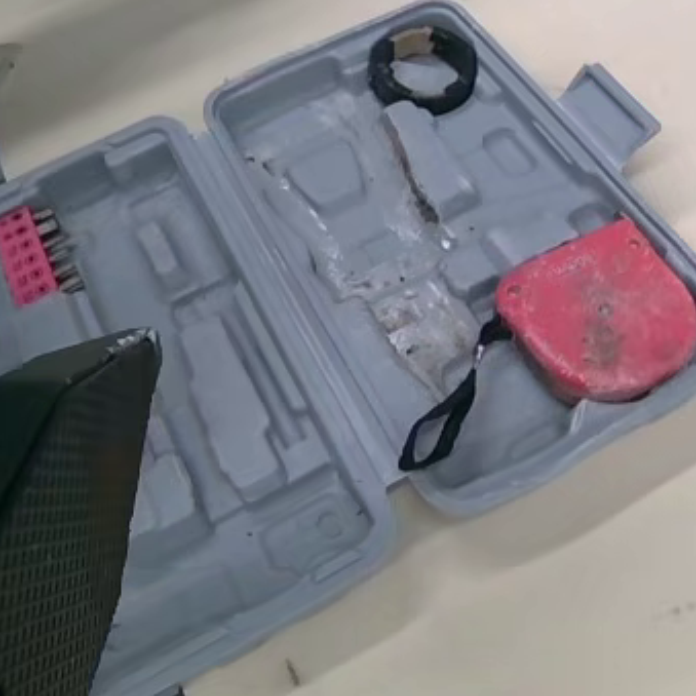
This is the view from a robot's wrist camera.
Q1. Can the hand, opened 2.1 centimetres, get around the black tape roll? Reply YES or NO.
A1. NO

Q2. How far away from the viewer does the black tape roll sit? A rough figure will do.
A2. 35 centimetres

